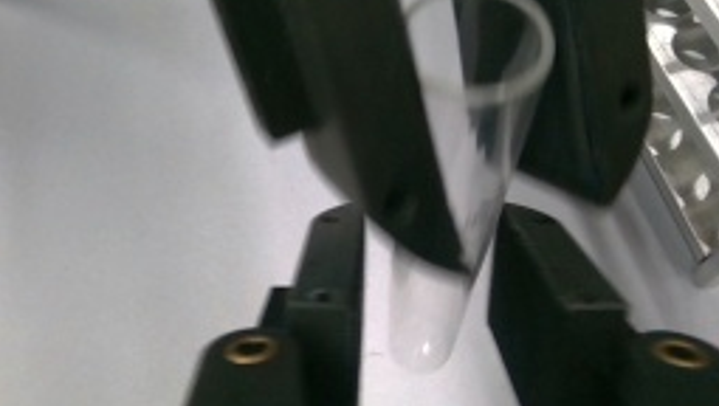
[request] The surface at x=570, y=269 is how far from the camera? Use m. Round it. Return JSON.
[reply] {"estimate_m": 0.08}
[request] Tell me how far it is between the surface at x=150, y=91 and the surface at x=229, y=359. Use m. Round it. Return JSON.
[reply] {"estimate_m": 0.21}
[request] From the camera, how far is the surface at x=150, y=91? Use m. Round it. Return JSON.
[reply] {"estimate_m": 0.26}
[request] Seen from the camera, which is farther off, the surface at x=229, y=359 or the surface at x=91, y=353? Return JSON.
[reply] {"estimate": "surface at x=91, y=353"}
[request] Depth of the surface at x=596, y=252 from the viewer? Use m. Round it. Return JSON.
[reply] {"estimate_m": 0.21}
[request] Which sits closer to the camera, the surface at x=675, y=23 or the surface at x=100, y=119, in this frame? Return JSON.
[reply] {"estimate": "surface at x=675, y=23"}
